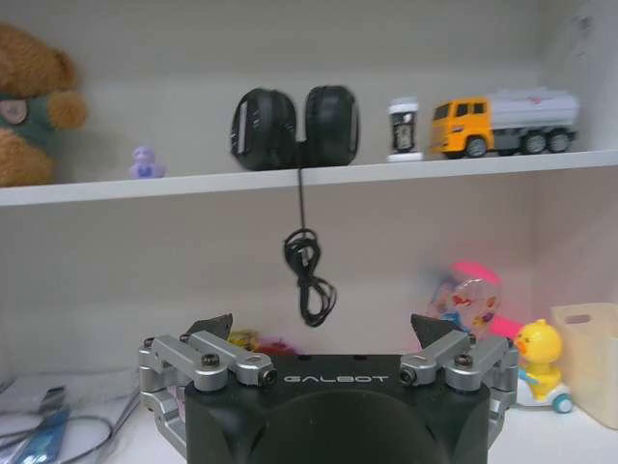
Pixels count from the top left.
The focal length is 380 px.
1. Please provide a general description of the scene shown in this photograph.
A robotic gripper faces a white shelving unit holding toys and other small items. The upper shelf carries a brown teddy bear, a small purple figure, a pair of black objects with a hanging cable, a small black and white container and a toy tanker truck. Below it are a yellow duck toy, a pale bin, some colourful items and some cables in the lower left.
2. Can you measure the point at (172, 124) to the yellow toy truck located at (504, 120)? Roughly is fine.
52 centimeters
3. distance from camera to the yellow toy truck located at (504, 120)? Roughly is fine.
55 centimeters
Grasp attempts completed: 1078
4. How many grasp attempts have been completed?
1078 grasp attempts
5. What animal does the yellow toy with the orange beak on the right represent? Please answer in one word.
Duck
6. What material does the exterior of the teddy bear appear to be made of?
It appears to be made of soft plush fabric.
